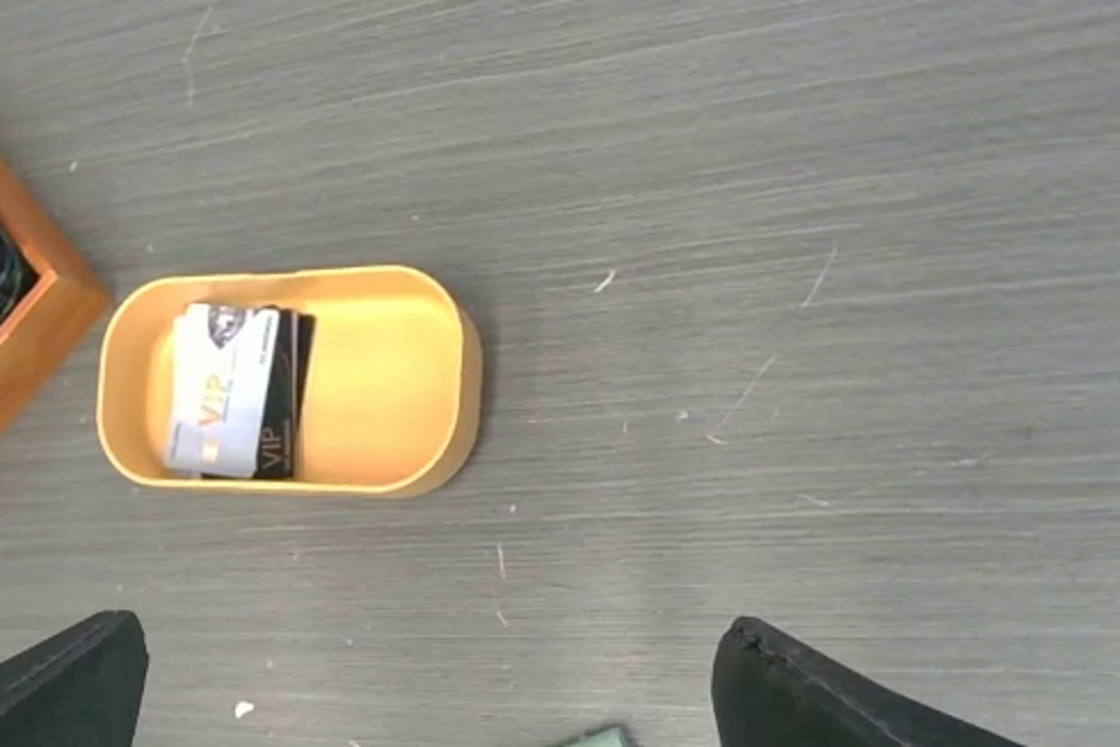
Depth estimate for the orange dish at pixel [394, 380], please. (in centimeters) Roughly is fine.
Roughly 48 centimeters.
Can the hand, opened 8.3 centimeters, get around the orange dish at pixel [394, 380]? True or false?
false
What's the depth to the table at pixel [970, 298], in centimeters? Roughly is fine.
That's 40 centimeters.
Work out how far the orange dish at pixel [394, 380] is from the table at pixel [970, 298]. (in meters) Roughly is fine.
About 0.25 meters apart.
